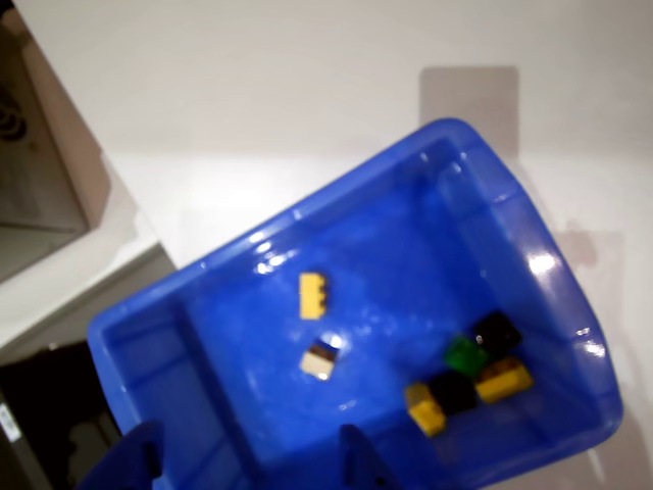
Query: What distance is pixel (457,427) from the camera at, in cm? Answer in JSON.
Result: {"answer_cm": 20.3}
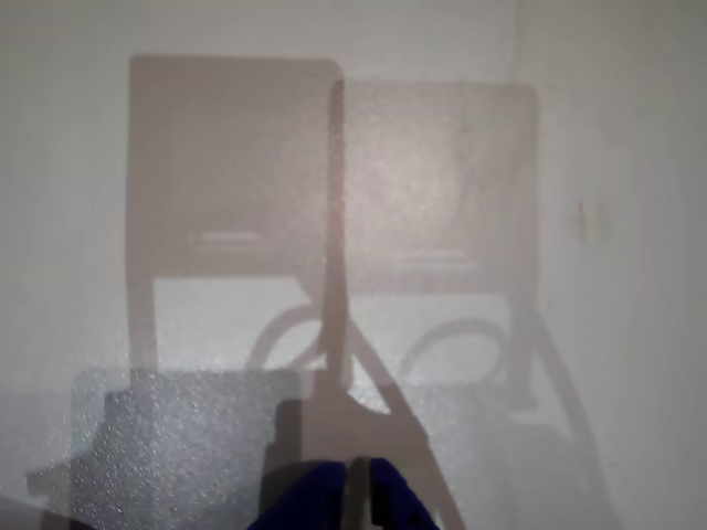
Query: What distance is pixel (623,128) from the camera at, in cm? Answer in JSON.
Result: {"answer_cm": 12.8}
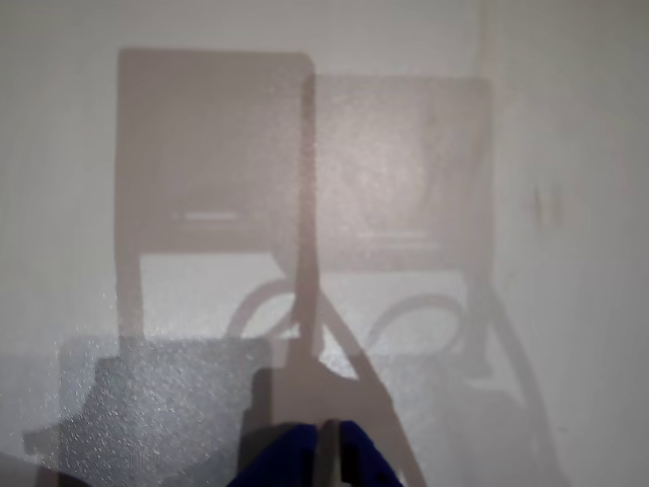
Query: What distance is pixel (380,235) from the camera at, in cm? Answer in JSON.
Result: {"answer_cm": 12.1}
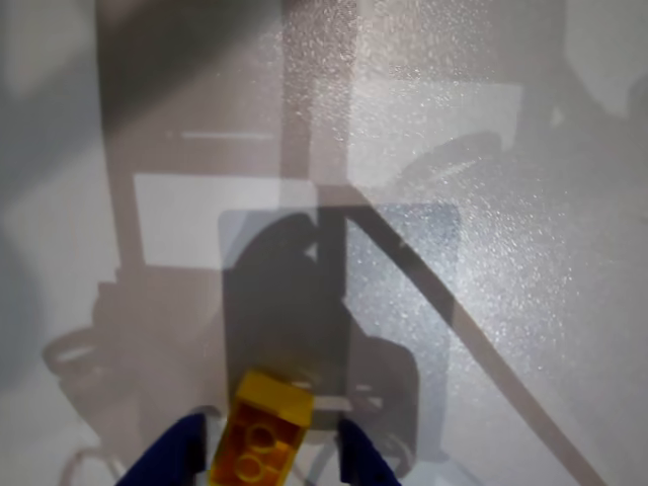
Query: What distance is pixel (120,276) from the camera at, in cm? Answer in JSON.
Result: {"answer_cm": 12.2}
